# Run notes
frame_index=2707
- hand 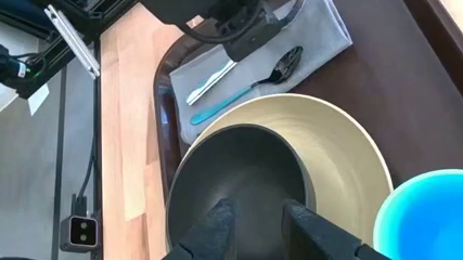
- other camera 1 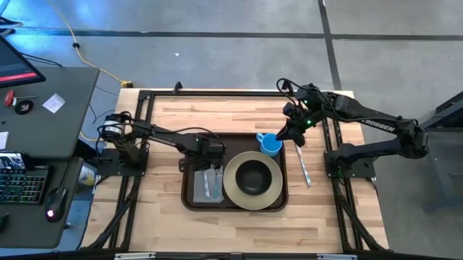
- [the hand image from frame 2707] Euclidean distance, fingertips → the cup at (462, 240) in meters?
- 0.217 meters
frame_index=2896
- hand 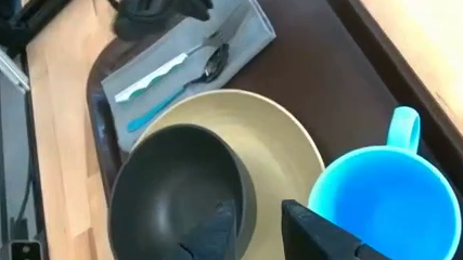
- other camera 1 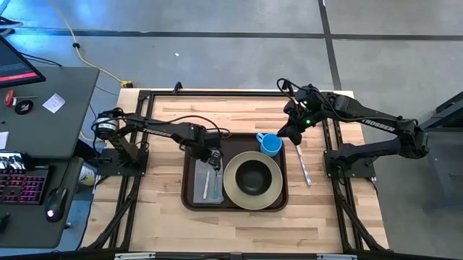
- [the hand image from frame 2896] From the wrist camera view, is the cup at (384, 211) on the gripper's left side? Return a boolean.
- false
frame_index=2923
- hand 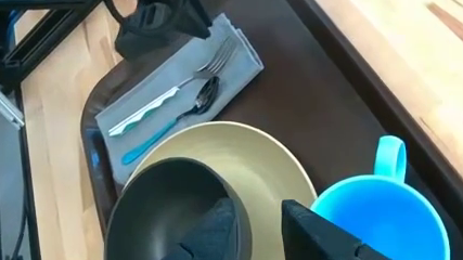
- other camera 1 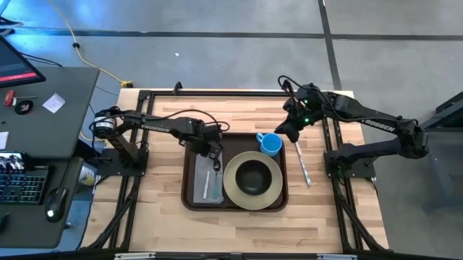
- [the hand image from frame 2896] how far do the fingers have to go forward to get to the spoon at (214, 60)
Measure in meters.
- 0.334 meters
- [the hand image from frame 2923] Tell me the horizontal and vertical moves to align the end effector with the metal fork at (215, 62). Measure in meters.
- 0.028 meters to the left, 0.007 meters up
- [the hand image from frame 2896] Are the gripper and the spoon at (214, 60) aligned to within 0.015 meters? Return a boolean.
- false
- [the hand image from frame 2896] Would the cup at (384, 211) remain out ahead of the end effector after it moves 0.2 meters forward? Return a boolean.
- false
